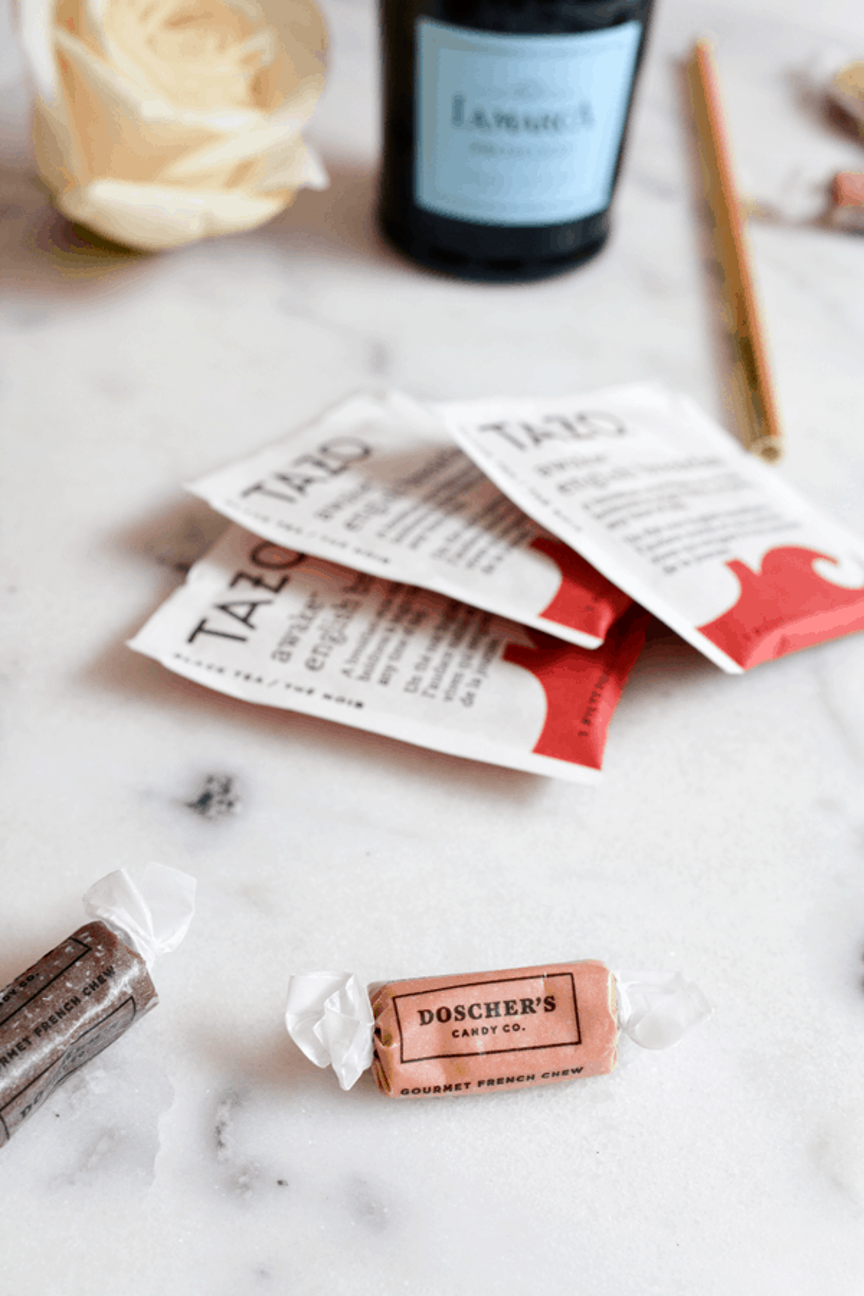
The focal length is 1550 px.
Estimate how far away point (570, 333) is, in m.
0.352
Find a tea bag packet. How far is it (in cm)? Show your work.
Position in the image: (389, 657)
Edges: (164, 605), (614, 709)
Apparent size = √((614 − 164)² + (709 − 605)²) = 462 px
True size ≈ 7.8 cm
Distance = focal length × true size / apparent size = 1550 × 7.8 / 462 = 26.2 cm
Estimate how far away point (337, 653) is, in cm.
26.0
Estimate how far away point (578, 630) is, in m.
0.258
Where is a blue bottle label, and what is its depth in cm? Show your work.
Position in the image: (519, 123)
Edges: (415, 157), (628, 88)
Apparent size = √((628 − 415)² + (157 − 88)²) = 224 px
True size ≈ 4.7 cm
Distance = focal length × true size / apparent size = 1550 × 4.7 / 224 = 32.5 cm
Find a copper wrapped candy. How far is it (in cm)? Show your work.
Position in the image: (487, 1026)
Edges: (291, 1037), (709, 1014)
Apparent size = √((709 − 291)² + (1037 − 1014)²) = 419 px
True size ≈ 5.8 cm
Distance = focal length × true size / apparent size = 1550 × 5.8 / 419 = 21.5 cm
